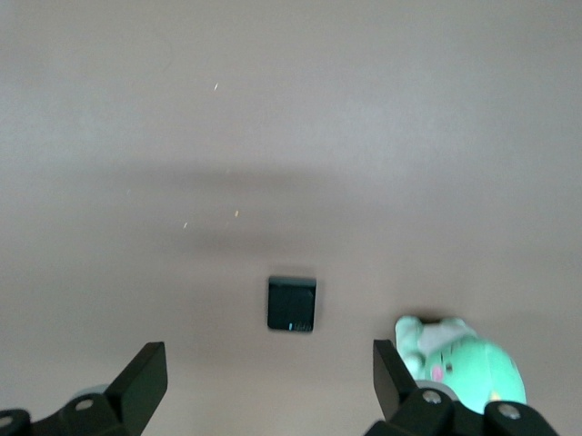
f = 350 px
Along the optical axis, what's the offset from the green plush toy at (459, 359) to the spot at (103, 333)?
19.3 cm.
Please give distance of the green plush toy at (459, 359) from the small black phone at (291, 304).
23.8 cm.
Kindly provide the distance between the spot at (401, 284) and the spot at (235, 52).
40.7 cm.
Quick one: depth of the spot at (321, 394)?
56.3 cm.
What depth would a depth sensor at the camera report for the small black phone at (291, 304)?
52.8 cm.
